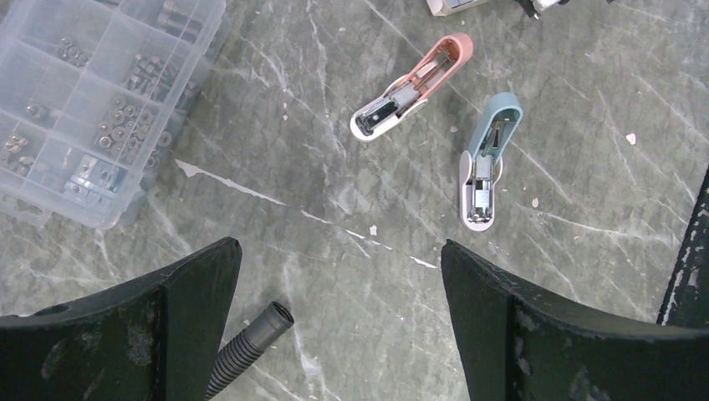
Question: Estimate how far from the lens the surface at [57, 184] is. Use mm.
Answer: Approximately 259 mm.

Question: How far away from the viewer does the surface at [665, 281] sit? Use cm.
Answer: Approximately 31.0 cm.

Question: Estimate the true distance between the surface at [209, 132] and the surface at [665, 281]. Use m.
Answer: Approximately 0.414 m.

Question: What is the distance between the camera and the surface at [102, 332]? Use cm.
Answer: Approximately 6.8 cm.

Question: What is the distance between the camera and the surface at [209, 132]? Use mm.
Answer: Approximately 306 mm.

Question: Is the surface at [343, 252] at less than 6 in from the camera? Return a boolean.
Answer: False

